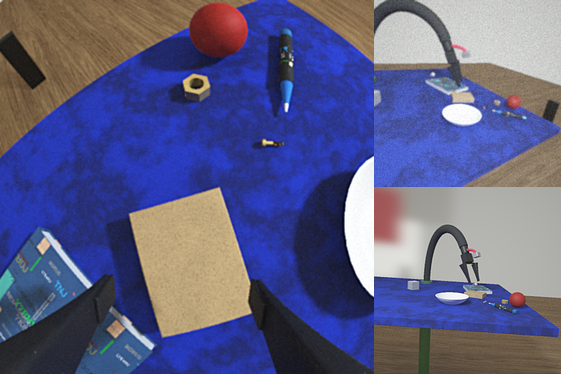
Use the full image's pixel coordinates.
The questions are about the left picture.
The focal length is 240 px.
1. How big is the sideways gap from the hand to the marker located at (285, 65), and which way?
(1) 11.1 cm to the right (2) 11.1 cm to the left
1
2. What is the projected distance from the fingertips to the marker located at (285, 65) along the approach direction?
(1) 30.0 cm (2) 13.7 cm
2
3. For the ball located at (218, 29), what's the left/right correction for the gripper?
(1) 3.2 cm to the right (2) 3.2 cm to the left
1
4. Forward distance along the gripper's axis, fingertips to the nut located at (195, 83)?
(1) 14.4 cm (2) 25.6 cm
1
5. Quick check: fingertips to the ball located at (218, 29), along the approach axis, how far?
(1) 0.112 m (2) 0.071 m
1
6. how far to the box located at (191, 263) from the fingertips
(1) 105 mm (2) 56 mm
2
